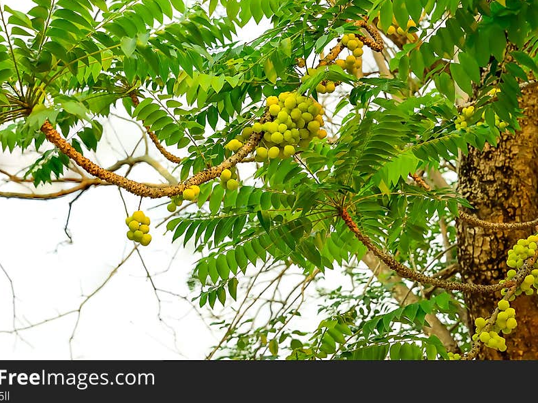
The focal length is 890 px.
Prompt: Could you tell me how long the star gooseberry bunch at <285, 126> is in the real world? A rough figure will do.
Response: 16 centimeters

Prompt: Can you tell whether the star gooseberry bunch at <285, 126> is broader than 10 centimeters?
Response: nope

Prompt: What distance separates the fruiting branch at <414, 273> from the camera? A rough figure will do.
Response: 148 centimeters

